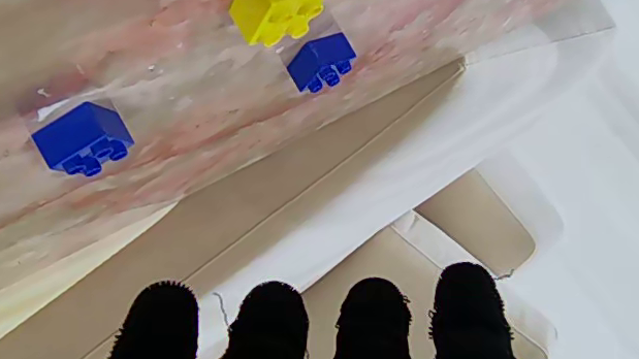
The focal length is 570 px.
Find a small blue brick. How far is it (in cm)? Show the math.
Pixel: (82, 140)
Opposite edges: (66, 112), (101, 170)
Size in pixels = √((101 − 66)² + (170 − 112)²) = 68 px
Actual size ≈ 3.4 cm
Depth = focal length × actual size ÷ size in pixels = 570 × 3.4 ÷ 68 = 28.5 cm
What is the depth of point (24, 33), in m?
0.194
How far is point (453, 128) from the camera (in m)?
0.652
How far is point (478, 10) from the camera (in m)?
0.515
